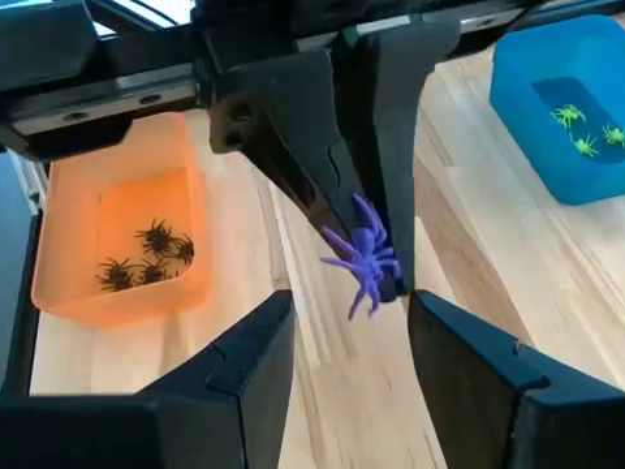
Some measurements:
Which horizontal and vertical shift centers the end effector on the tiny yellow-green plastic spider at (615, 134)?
29.2 centimeters right and 0.0 centimeters up
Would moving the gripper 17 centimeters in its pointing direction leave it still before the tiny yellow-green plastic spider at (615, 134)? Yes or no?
yes
